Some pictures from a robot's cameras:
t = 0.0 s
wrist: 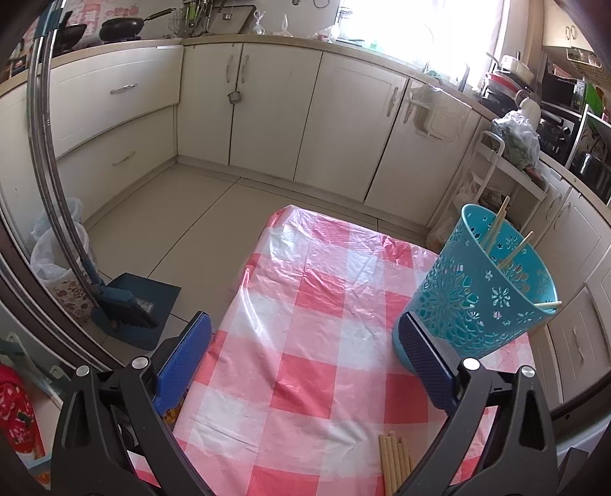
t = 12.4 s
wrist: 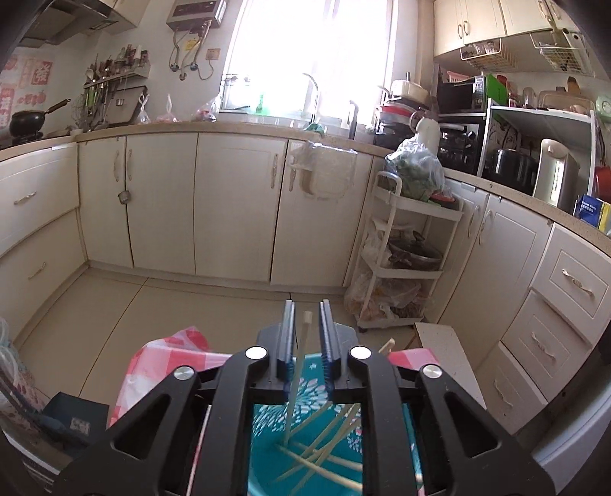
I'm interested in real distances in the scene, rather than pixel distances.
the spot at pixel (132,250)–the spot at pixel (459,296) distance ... 154.7 centimeters.
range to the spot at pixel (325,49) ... 116.2 centimeters.
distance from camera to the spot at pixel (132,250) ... 96.4 centimeters.
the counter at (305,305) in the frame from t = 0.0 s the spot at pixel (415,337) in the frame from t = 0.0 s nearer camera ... The spot at pixel (415,337) in the frame from t = 0.0 s.
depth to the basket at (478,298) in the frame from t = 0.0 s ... 13.0 centimeters.
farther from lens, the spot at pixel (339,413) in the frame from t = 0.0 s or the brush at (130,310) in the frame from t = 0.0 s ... The brush at (130,310) in the frame from t = 0.0 s.
